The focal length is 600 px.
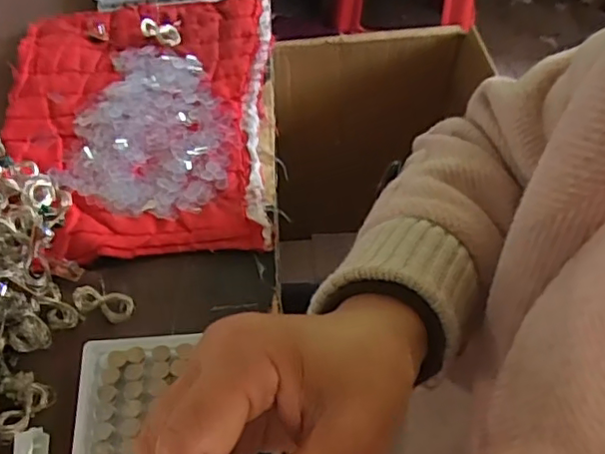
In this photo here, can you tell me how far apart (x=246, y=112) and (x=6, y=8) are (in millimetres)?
372

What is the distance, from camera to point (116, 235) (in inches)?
16.53

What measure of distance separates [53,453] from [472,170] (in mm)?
286

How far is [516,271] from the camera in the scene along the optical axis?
0.27m

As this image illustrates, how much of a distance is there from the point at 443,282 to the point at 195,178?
24.6 centimetres

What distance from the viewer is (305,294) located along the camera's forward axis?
58.9 centimetres

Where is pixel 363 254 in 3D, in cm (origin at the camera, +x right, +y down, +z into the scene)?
(2.8, 1.4, 28.7)

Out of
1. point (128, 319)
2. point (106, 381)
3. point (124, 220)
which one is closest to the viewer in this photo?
point (106, 381)

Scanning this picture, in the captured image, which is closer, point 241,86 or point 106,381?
point 106,381

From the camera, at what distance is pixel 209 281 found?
0.41 m

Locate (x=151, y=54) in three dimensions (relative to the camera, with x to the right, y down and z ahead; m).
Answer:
(-0.138, -0.154, 0.551)

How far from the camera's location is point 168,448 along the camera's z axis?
172 mm

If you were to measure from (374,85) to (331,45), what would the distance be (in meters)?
0.12

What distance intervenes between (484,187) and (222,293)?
0.18 metres

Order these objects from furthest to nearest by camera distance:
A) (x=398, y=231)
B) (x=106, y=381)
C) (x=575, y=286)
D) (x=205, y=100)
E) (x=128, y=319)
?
1. (x=205, y=100)
2. (x=128, y=319)
3. (x=106, y=381)
4. (x=398, y=231)
5. (x=575, y=286)

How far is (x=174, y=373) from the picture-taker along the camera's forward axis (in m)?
0.34

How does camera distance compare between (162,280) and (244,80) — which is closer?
(162,280)

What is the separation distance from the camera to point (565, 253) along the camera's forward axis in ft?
0.83

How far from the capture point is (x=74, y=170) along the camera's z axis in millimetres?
463

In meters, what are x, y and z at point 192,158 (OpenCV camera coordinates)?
(-0.087, -0.053, 0.469)

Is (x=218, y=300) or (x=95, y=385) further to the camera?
(x=218, y=300)

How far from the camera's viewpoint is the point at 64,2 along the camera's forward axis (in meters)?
0.71

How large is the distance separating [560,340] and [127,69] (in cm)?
43.6
